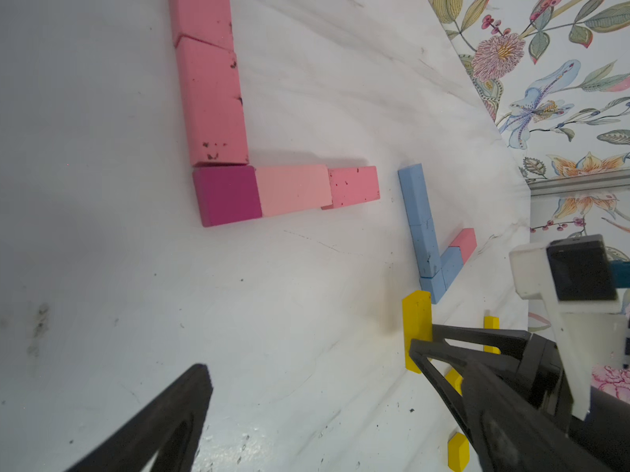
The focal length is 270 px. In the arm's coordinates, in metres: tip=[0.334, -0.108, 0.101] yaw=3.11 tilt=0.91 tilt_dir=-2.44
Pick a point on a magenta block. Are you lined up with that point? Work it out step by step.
Magenta block: at (226, 196)
Going straight down, the gripper lands at: (233, 329)
Error right in the picture ≈ -0.013 m
Error up in the picture ≈ 0.072 m
Picture right, in the arm's axes = (cos(yaw), sin(yaw)) = (cos(3.11), sin(3.11)) = (-1.000, 0.032)
Picture up, in the arm's axes = (-sin(yaw), cos(yaw)) = (-0.032, -1.000)
Move = error right × picture right + error up × picture up = -0.013 × (-1.000, 0.032) + 0.072 × (-0.032, -1.000) = (0.011, -0.072) m
New position = tip + move = (0.334, -0.108) + (0.011, -0.072) = (0.345, -0.180) m
Distance to move = √(0.011² + (-0.072)²) = 0.073 m
Lined up (within 0.02 m)? 0.073 ≥ 0.02, so no
